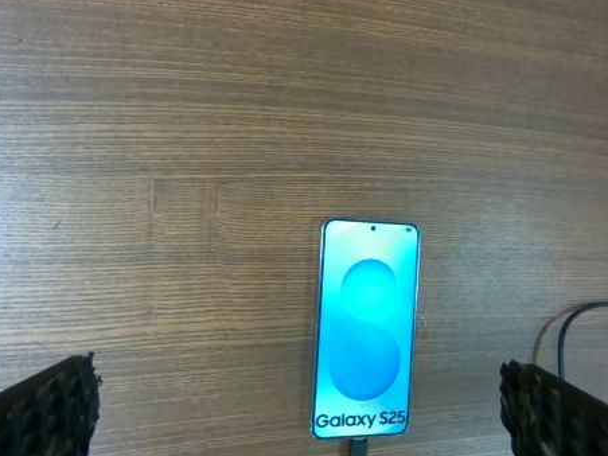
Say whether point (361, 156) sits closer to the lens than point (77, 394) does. No
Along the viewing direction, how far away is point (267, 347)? Roughly 28 cm
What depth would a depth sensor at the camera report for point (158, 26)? Roughly 27 cm
